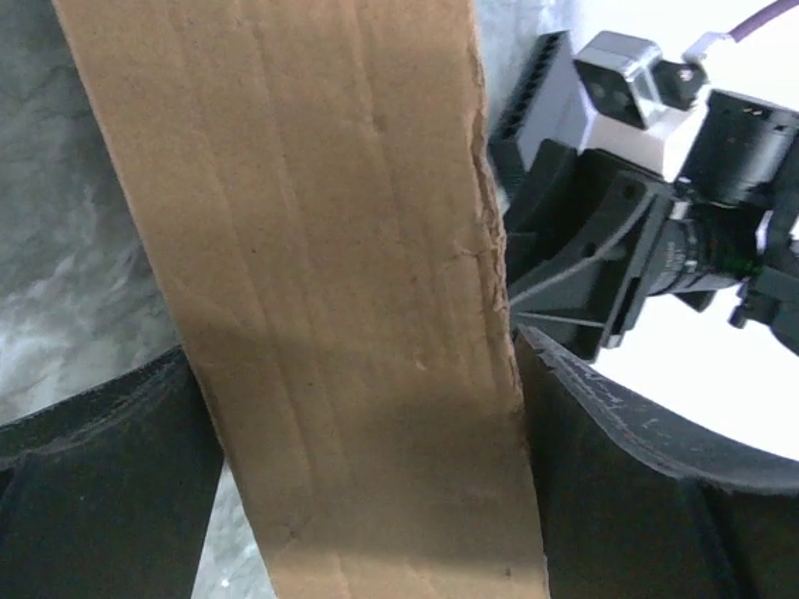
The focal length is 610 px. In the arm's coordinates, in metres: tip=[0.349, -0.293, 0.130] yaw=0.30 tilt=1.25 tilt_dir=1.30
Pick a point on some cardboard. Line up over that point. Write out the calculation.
Cardboard: pixel (276, 37)
Going straight down, the gripper lands at: (101, 316)
Error right in the picture ≈ -0.062 m, after correcting for the viewing angle (in raw pixels, the point is right of the landing spot)
Error up in the picture ≈ 0.047 m
Picture right, in the arm's axes = (cos(yaw), sin(yaw)) = (cos(0.30), sin(0.30)) = (0.955, 0.296)
Picture up, in the arm's axes = (-sin(yaw), cos(yaw)) = (-0.296, 0.955)
Move = error right × picture right + error up × picture up = -0.062 × (0.955, 0.296) + 0.047 × (-0.296, 0.955) = (-0.073, 0.027) m
New position = tip + move = (0.349, -0.293) + (-0.073, 0.027) = (0.276, -0.266) m
Distance to move = √((-0.073)² + 0.027²) = 0.078 m
Already lined up (within 0.02 m)? 0.078 ≥ 0.02, so no
